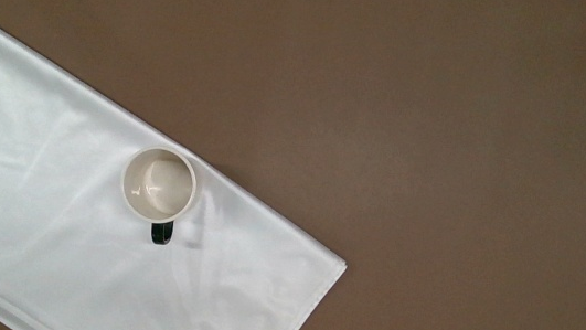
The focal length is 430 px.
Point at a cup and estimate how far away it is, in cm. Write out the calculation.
Pixel: (158, 178)
Edges: (140, 217), (176, 152)
Size in pixels = √((176 − 140)² + (217 − 152)²) = 74 px
Real size ≈ 10.6 cm
Depth = focal length × real size ÷ size in pixels = 430 × 10.6 ÷ 74 = 61.6 cm
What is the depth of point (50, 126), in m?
0.600
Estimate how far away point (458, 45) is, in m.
0.589
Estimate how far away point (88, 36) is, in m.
0.596
